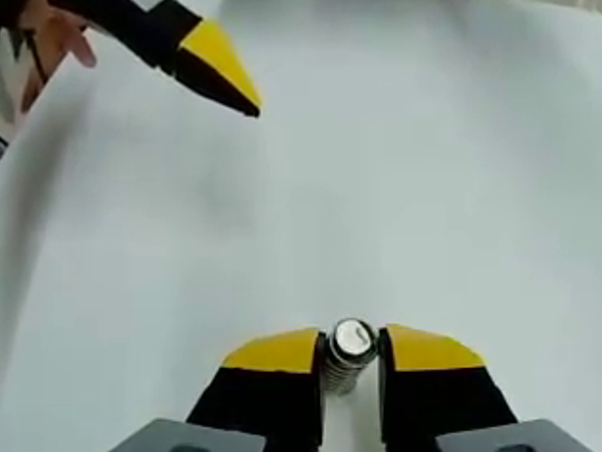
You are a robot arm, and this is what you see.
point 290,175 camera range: 226 mm
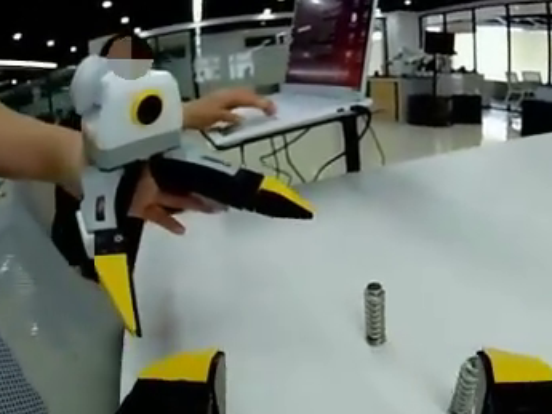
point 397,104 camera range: 4602 mm
